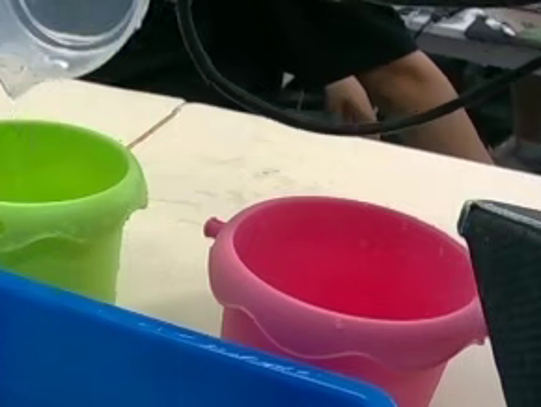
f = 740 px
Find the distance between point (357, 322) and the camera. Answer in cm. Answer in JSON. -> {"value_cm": 25.1}
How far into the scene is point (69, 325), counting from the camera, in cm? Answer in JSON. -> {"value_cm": 24.9}
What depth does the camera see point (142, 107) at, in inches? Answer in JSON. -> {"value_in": 27.5}
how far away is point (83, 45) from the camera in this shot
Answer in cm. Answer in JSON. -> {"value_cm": 29.7}
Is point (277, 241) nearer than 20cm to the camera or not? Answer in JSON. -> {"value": false}
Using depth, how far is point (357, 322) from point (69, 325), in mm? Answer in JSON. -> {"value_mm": 99}
